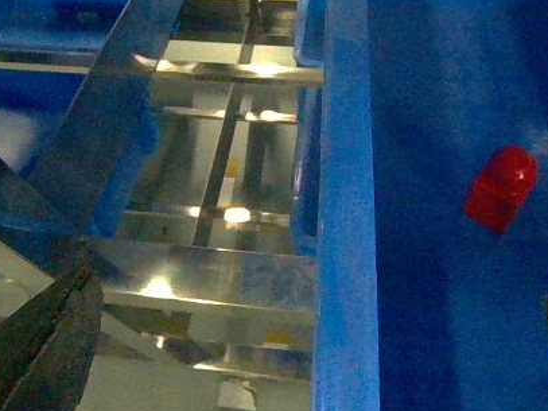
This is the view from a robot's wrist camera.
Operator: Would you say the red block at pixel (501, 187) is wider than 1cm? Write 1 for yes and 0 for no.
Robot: 1
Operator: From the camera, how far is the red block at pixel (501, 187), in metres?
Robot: 0.331m
